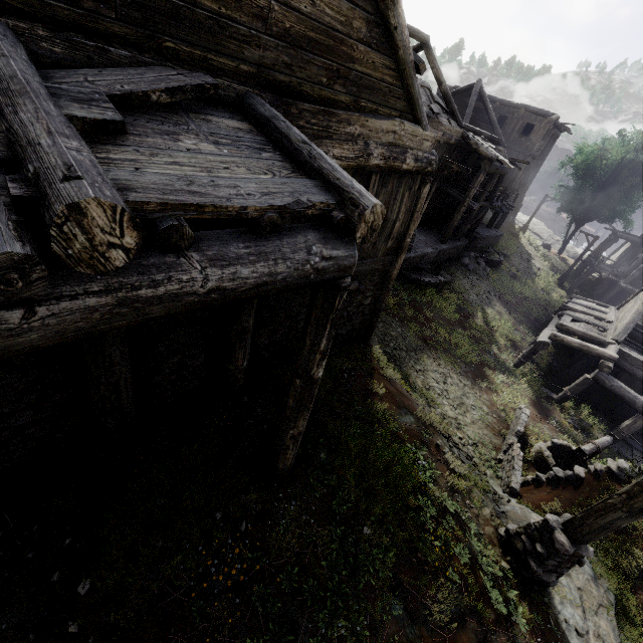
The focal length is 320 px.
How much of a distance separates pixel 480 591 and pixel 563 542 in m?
1.53

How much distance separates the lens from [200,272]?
2.26m

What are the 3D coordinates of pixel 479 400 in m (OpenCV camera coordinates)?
(6.40, 3.19, 13.01)

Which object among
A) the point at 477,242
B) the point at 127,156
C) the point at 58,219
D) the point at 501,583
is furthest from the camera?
the point at 477,242

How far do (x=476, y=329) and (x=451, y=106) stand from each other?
1239 cm

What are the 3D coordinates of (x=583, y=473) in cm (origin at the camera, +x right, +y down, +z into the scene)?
(719, 418, 884)

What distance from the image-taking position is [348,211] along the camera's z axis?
3.07m

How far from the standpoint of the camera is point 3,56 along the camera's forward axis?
6.94 ft

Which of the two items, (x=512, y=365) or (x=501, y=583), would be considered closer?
(x=501, y=583)

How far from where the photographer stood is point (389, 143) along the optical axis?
19.3 feet

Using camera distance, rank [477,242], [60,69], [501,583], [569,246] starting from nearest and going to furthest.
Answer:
[60,69], [501,583], [477,242], [569,246]

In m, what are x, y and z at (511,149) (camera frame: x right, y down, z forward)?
(16.59, -15.01, 28.02)

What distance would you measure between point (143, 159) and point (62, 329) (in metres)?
1.34

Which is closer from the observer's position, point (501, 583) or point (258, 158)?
point (258, 158)

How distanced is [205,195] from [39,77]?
56.2 inches

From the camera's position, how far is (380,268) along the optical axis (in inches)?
330

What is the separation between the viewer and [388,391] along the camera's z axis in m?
8.38

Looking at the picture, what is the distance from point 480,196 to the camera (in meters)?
20.4

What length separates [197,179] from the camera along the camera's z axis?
2387mm

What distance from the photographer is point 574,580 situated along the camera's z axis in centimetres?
598

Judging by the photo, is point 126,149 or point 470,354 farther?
point 470,354

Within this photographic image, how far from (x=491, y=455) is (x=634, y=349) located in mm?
11812

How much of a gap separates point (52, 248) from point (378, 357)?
354 inches
